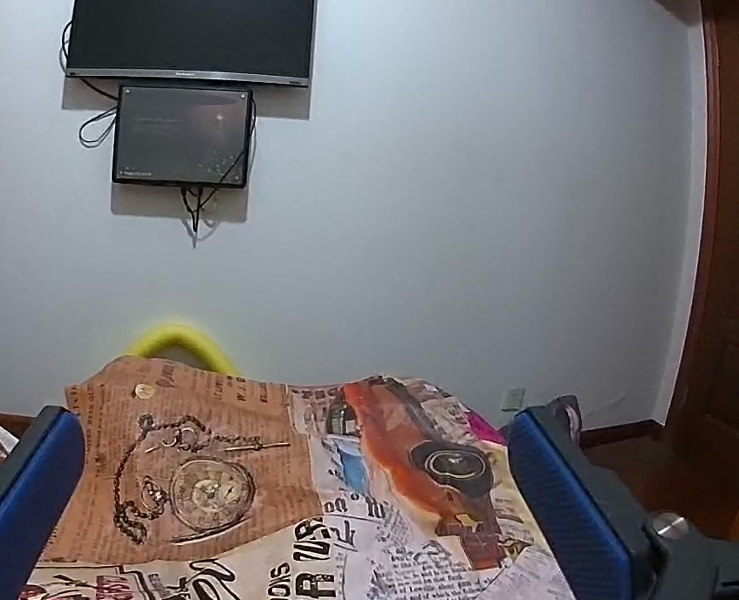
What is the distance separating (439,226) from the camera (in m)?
1.762

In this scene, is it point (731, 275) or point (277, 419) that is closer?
point (277, 419)

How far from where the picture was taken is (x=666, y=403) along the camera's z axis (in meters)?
2.202

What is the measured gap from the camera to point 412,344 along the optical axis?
1.828m

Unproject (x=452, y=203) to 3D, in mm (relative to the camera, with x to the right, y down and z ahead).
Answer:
(280, -317, 1758)

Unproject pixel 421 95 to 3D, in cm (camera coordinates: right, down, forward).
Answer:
(18.3, -65.8, 165.3)

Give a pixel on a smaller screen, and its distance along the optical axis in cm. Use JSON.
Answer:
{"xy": [182, 135], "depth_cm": 141.0}

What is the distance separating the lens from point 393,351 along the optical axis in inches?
71.47

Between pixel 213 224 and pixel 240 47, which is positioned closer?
pixel 240 47

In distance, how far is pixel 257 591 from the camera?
493mm

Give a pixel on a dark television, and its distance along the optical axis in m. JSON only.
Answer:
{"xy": [193, 13], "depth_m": 1.342}

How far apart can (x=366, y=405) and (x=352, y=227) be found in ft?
2.507

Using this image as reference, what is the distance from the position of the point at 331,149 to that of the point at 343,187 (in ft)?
0.413

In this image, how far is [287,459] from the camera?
0.812 m

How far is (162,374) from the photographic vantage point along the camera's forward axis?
92.5cm

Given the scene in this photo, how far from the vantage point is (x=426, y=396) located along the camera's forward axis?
107.1cm

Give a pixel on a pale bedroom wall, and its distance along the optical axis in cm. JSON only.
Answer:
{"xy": [427, 138], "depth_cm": 168.8}

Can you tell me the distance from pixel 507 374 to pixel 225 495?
1.429 meters

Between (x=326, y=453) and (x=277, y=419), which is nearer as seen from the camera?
(x=326, y=453)

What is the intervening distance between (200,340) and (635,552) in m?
1.634

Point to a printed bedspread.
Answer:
(261, 539)
